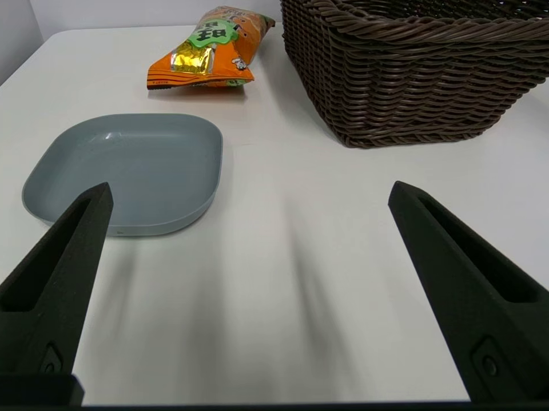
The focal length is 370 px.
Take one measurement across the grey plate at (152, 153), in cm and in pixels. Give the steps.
True size ≈ 14.0 cm
Opposite edges: (30, 174), (219, 174)
Apparent size = 219 − 30 = 189 px
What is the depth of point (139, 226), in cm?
23.2
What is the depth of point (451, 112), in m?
0.304
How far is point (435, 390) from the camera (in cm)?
17.0
